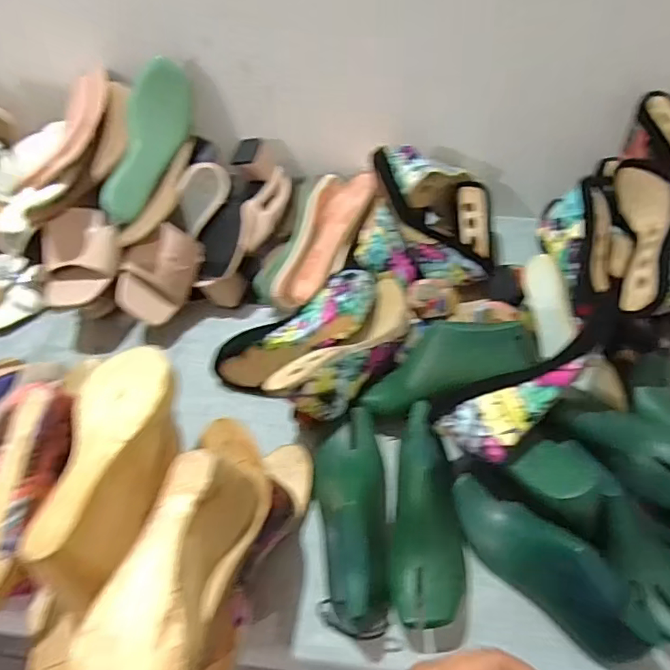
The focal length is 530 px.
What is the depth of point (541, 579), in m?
0.494
